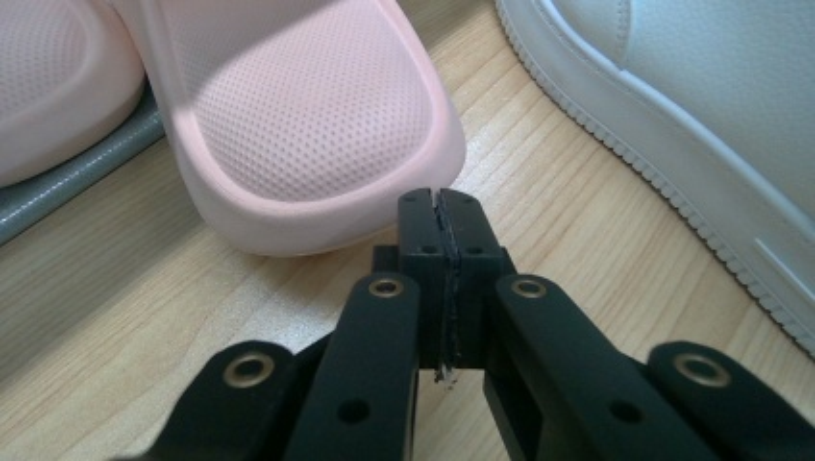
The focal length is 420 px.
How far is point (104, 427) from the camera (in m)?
0.123
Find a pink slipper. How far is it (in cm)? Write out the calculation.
Pixel: (306, 123)
Endpoints: (173, 147), (424, 49)
Span in pixels = √((424 - 173)² + (147 - 49)²) = 269 px
Real span ≈ 8.0 cm
Depth = focal length · real span / span in pixels = 420 · 8.0 / 269 = 12.5 cm
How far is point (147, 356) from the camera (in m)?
0.132
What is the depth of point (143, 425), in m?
0.124
